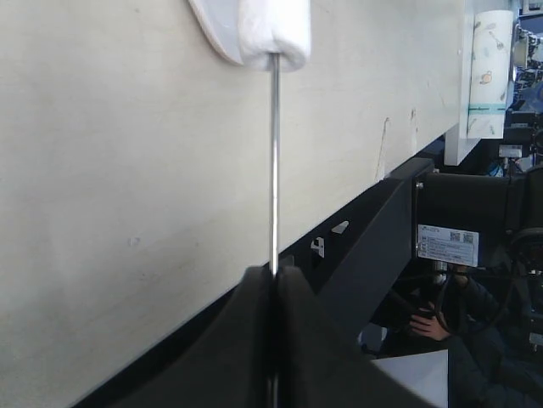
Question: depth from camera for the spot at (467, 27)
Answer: 78.9 centimetres

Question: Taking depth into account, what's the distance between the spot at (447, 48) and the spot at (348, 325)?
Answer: 48.9 centimetres

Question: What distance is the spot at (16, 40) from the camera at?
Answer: 12.4 centimetres

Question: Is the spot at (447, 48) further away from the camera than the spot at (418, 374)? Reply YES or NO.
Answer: YES

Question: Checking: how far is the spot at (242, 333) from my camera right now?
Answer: 8.1 centimetres

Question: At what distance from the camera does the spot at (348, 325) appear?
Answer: 41.7 centimetres

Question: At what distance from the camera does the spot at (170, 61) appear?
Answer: 17.6 centimetres

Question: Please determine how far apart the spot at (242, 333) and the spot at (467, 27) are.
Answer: 86.5 centimetres

